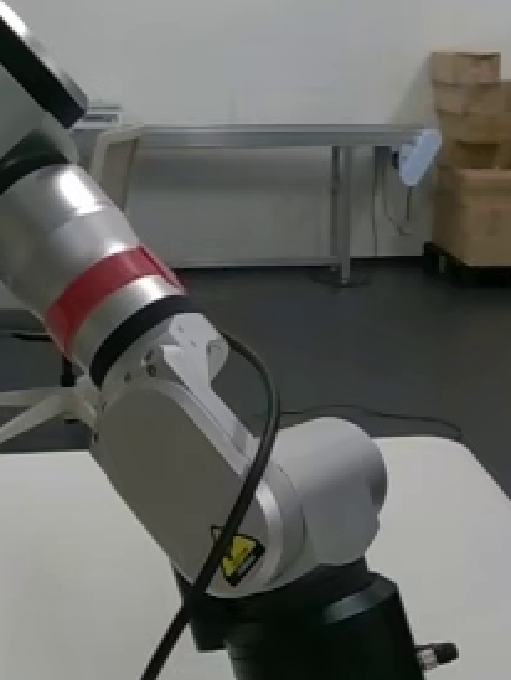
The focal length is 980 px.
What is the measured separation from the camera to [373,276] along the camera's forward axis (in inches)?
196.98

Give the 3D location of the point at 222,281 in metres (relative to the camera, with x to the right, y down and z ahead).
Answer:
(-0.165, -0.287, 4.939)

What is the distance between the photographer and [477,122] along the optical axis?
184.70 inches

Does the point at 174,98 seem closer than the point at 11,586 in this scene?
No

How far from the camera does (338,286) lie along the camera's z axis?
483.5 centimetres

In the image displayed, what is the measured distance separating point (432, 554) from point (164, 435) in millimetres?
556

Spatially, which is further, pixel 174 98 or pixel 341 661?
pixel 174 98

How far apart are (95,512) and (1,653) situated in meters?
0.259

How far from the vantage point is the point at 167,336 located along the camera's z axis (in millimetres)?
439

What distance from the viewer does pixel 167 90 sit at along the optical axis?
4.654 m

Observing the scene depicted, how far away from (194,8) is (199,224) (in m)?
1.002

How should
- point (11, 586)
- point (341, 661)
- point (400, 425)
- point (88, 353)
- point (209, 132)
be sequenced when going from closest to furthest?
point (341, 661), point (88, 353), point (11, 586), point (400, 425), point (209, 132)

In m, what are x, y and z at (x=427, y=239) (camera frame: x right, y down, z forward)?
(0.898, -0.518, 5.090)

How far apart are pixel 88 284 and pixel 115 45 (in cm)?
437.1

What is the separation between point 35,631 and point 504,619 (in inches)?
15.28

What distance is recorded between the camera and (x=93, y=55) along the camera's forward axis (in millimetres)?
4580

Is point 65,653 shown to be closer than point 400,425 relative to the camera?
Yes

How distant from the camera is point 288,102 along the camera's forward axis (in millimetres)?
4736

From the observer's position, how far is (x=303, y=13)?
4.646 metres

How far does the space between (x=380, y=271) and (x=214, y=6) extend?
1.542 meters

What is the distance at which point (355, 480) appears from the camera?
1.444ft

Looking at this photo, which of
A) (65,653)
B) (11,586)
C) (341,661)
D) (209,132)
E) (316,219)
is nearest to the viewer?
(341,661)

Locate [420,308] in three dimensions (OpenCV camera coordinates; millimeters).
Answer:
(750, -137, 4432)
